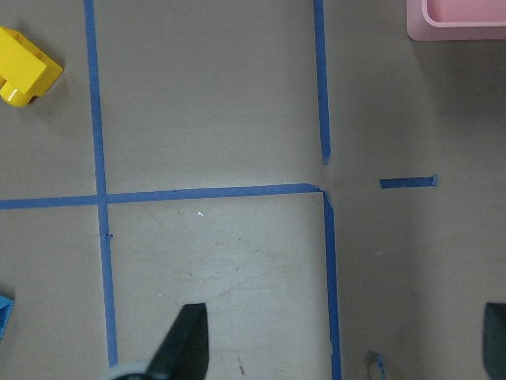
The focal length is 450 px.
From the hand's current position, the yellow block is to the left.
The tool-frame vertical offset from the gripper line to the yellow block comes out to 10 centimetres up.
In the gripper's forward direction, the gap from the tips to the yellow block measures 29 centimetres.
